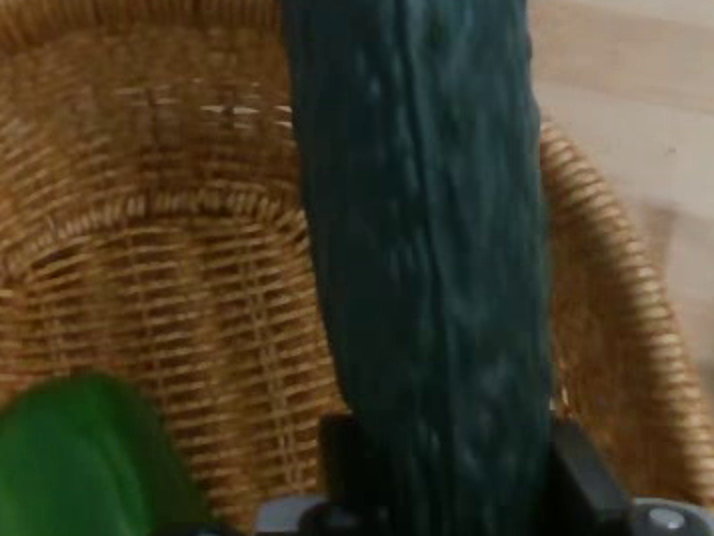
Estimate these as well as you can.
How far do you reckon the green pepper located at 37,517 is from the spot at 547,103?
171 mm

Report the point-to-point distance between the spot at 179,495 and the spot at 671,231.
143 mm

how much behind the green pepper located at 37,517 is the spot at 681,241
47 mm

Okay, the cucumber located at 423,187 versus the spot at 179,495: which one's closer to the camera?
the cucumber located at 423,187

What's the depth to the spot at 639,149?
327 mm

